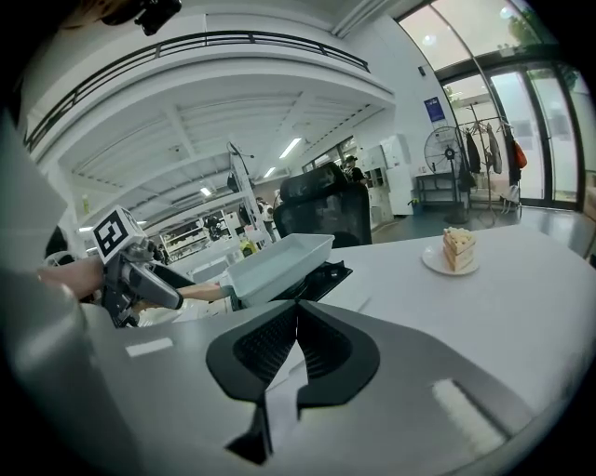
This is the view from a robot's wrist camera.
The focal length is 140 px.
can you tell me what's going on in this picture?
a gripper's wide-angle view of a white table with a slice of cake on a plate and a pale tray, in a bright workspace with an office chair, a fan and a coat rack behind.
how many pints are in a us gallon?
8 pints
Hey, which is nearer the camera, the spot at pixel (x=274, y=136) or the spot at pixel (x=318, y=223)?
The spot at pixel (x=318, y=223).
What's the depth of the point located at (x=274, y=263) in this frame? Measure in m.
0.33 meters.
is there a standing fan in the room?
yes, near the glass doors
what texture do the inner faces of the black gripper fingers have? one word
ridged
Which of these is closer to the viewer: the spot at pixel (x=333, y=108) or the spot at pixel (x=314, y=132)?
The spot at pixel (x=333, y=108).
